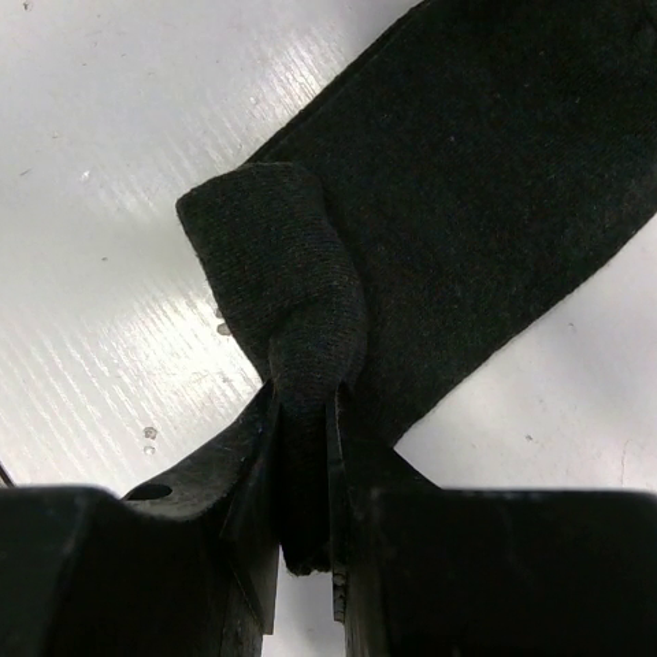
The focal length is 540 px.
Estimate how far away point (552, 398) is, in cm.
15.5
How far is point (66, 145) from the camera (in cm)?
16.7
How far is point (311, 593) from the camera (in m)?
0.160
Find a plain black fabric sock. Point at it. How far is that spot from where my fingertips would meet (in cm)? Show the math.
Where the fingertips would meet: pixel (306, 392), depth ≈ 14.9 cm
Plain black fabric sock: pixel (501, 140), depth ≈ 15.0 cm
Ahead = object depth - fingertip depth = 15.0 - 14.9 = 0.1 cm
Right of the fingertips ≈ 5.4 cm
Down from the fingertips ≈ -7.0 cm
Straight-line distance = sqrt(ahead^2 + right^2 + down^2) = sqrt(0.1^2 + 5.4^2 + (-7.0)^2) = 8.8 cm
